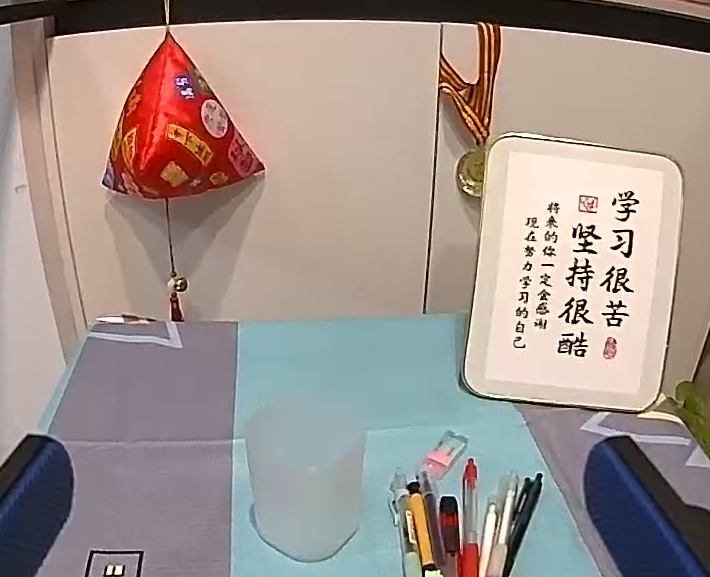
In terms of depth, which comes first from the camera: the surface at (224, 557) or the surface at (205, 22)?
The surface at (224, 557).
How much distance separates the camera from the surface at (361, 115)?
76.6 cm.
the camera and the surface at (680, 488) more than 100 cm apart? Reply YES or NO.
NO.
